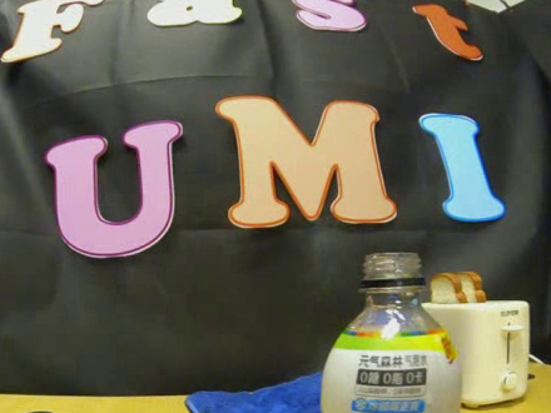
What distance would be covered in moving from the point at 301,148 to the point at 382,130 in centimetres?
22.8

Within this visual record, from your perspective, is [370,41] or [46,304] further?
[370,41]

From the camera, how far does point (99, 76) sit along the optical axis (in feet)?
2.750

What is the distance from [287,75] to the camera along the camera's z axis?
955 mm

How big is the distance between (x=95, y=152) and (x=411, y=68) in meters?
0.850

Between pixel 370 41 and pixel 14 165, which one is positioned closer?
pixel 14 165

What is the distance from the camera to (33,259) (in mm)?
651

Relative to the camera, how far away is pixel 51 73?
2.685 ft

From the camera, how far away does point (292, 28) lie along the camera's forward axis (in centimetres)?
104.2

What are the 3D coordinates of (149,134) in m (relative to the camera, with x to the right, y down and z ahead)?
(-0.248, -0.179, 0.799)

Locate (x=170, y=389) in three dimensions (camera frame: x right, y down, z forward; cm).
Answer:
(-18.0, 37.1, 62.8)

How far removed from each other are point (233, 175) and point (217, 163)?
0.044m

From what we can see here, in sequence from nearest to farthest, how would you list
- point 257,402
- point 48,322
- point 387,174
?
point 257,402 < point 48,322 < point 387,174

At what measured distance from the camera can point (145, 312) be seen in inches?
26.30

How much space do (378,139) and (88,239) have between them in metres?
0.682

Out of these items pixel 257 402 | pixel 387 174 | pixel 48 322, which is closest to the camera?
pixel 257 402

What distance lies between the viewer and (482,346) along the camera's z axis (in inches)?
18.60

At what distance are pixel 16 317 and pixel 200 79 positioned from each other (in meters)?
0.708

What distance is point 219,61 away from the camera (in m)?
0.930

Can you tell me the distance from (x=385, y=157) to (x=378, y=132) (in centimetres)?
7.7

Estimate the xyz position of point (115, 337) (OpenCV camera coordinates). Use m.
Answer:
(-0.286, 0.263, 0.642)

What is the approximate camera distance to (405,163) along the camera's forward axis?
89.7 centimetres

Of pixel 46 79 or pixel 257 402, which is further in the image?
pixel 46 79
